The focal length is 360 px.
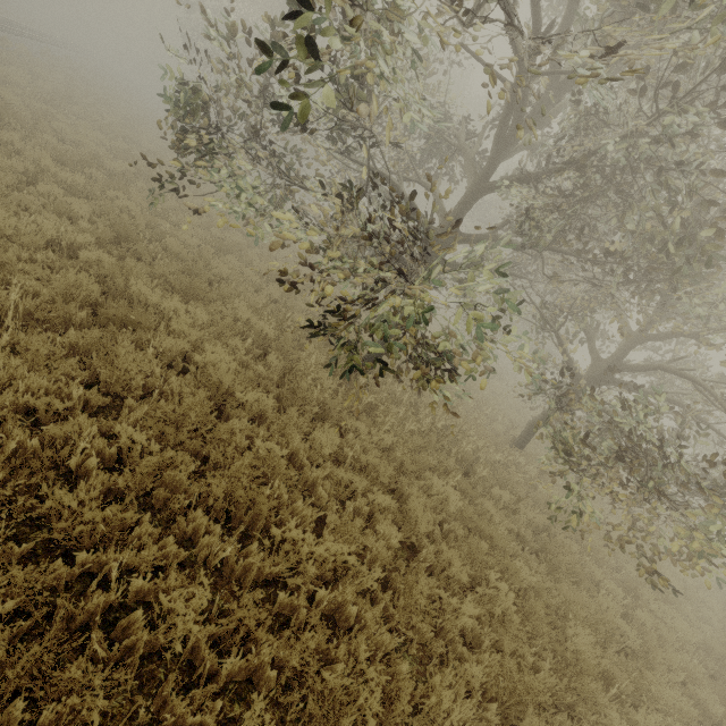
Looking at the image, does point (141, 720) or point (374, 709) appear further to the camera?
point (374, 709)

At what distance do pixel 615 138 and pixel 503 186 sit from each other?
6.53 ft

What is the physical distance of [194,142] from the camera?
22.9 feet

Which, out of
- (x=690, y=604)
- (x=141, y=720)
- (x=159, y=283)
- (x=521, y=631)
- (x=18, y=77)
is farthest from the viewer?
(x=18, y=77)

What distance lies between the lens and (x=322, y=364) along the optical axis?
28.5 ft

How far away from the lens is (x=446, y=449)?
29.5 feet

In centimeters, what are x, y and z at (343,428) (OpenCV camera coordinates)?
(-39, 128, 715)

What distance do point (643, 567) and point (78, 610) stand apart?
26.2 ft

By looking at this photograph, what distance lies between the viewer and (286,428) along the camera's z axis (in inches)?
231

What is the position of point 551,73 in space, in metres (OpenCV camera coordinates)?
(3.35, -5.14, 6.44)

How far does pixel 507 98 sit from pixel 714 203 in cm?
458

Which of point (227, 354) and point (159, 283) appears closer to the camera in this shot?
point (227, 354)

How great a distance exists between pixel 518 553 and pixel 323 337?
5.61 m

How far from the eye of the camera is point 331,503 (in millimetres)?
5367

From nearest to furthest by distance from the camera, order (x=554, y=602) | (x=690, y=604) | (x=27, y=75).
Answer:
1. (x=554, y=602)
2. (x=690, y=604)
3. (x=27, y=75)

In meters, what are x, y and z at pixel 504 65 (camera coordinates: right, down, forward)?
(1.21, -2.54, 3.10)

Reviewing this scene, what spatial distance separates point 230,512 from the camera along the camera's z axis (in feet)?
14.4

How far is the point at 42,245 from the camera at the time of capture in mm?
6242

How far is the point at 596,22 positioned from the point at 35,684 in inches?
364

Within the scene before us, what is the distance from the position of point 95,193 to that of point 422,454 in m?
10.8

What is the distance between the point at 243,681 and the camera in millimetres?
3168

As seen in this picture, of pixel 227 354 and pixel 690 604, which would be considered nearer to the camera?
pixel 227 354

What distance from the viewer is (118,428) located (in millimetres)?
3947
